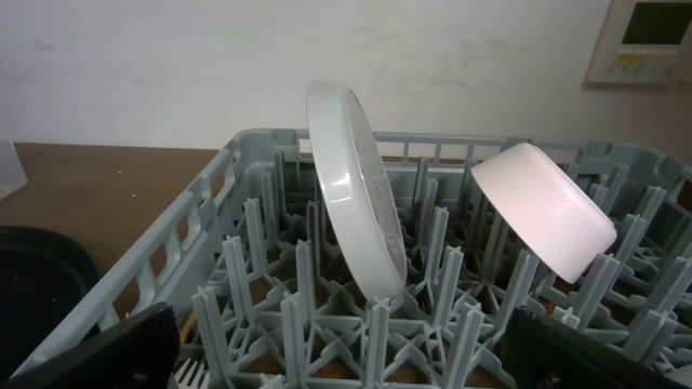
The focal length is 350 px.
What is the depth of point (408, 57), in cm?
55.8
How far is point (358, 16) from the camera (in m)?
0.532
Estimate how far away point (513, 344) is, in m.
0.092
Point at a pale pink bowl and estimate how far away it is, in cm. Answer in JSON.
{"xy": [546, 211], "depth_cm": 24.3}
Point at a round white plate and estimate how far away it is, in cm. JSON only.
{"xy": [357, 185], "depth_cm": 20.6}
